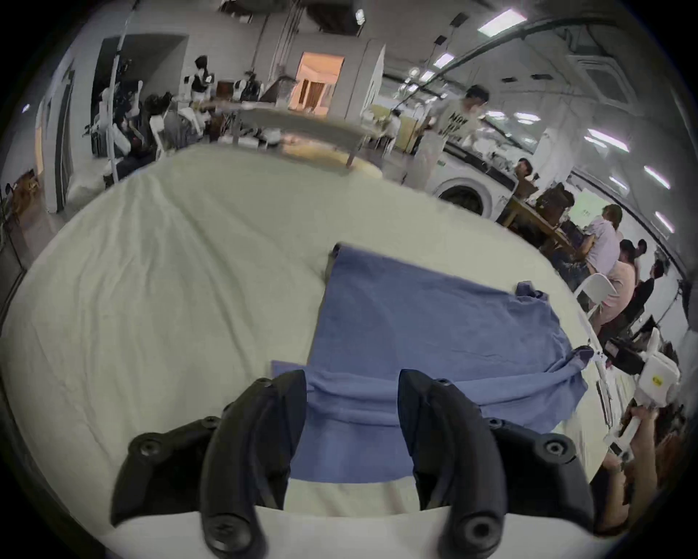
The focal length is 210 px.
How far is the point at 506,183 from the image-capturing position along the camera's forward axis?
0.968m

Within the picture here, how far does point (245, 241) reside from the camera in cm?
29.4

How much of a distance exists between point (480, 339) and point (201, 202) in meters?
0.573

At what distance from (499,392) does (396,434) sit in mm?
163

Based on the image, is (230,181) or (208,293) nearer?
(208,293)

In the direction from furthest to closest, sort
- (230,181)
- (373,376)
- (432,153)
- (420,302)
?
(432,153) > (230,181) > (420,302) > (373,376)

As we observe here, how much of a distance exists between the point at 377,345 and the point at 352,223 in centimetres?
27.3

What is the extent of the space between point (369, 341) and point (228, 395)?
0.162 m

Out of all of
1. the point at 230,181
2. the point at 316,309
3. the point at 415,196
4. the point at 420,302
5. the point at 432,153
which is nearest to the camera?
the point at 316,309

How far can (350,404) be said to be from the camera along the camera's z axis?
17.7cm

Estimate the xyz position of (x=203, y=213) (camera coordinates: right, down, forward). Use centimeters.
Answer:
(-27.3, -12.6, 31.4)

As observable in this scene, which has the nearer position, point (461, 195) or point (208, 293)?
point (208, 293)

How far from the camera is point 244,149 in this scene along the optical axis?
685mm

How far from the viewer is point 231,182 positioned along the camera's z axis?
427 mm

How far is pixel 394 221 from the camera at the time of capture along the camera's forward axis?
1.629ft

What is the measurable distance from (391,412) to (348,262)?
207 millimetres

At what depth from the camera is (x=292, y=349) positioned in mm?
205

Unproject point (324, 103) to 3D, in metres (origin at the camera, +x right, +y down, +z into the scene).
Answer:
(-0.675, -4.855, 4.342)

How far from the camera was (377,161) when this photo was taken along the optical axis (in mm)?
4038

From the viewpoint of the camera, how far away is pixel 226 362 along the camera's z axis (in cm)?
17.2

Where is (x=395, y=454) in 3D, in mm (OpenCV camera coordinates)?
(44, 168, 150)

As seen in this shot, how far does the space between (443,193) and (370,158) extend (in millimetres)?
3719

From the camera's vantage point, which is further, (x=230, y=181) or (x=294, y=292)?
(x=230, y=181)
